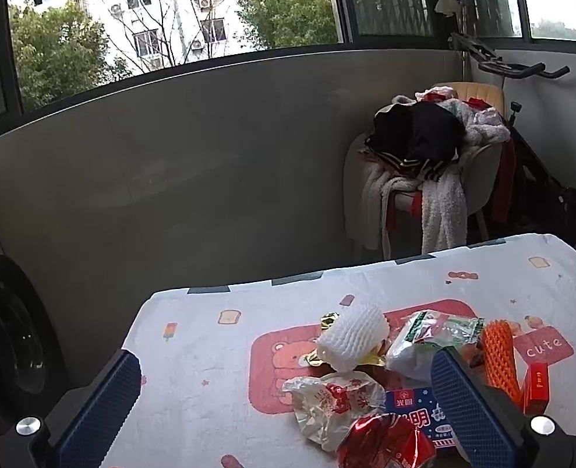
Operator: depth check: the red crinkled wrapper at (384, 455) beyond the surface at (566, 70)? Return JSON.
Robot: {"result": false}
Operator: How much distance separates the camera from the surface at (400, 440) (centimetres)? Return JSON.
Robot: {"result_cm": 31.1}
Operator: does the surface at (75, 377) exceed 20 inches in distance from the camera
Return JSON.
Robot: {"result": true}
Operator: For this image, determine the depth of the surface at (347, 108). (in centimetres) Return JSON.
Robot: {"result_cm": 141.3}
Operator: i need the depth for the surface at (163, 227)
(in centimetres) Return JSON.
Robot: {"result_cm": 119.6}
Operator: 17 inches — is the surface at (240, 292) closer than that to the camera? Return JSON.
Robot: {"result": false}
